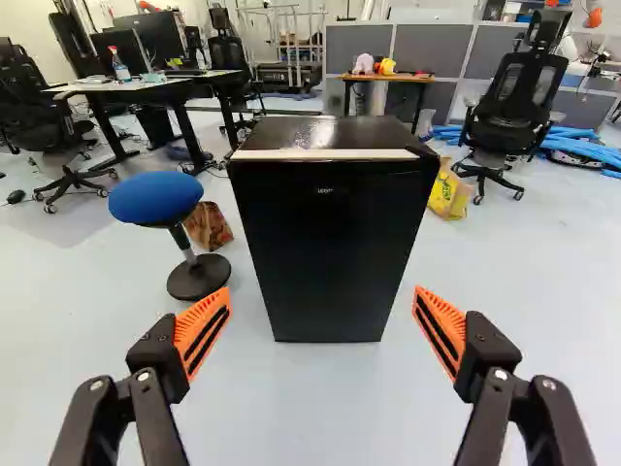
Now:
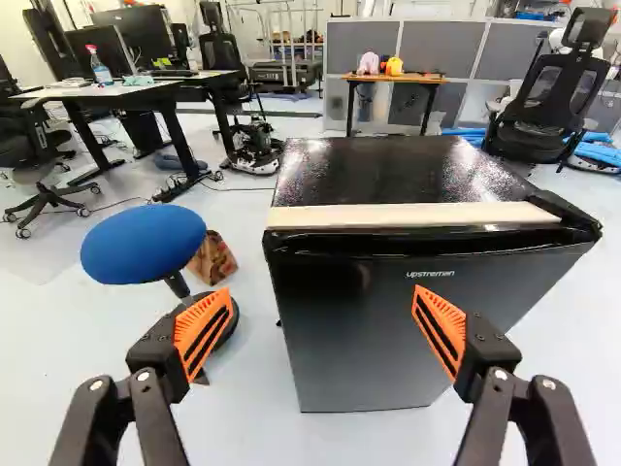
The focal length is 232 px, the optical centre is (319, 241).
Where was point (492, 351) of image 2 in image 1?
on the gripper
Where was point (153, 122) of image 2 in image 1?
[166, 117]
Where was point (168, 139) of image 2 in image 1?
[179, 133]
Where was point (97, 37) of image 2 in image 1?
[117, 39]
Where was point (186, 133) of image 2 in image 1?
[195, 128]
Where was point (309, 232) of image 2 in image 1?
[254, 160]
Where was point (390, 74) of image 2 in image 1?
[383, 73]
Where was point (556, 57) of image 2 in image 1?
[518, 55]
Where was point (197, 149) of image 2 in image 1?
[204, 142]
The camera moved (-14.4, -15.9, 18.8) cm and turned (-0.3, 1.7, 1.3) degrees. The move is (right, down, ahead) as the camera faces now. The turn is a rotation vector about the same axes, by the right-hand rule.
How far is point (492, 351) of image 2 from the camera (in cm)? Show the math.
Match in image 1: it moves with the camera, so can't triangulate
Depth ≈ 11.6 cm
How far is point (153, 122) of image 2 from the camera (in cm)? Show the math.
Match in image 1: (166, 117)
Lens distortion: small
With the camera's turn undone = (166, 117) rotated by (0.3, -1.7, -1.3) degrees = (153, 117)
Parallax in y = 117 - 122 = -5 px, too small to triangulate
Depth ≈ 269.7 cm
